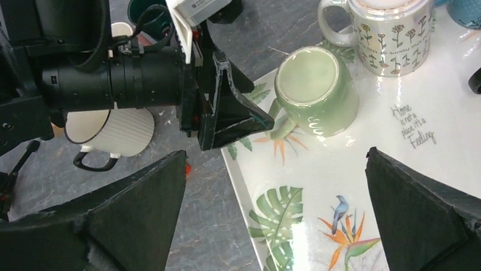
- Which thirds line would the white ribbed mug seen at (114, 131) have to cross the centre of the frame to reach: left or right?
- Right
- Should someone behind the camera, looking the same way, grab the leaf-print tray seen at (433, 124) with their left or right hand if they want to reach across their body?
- Left
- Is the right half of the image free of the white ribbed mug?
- Yes
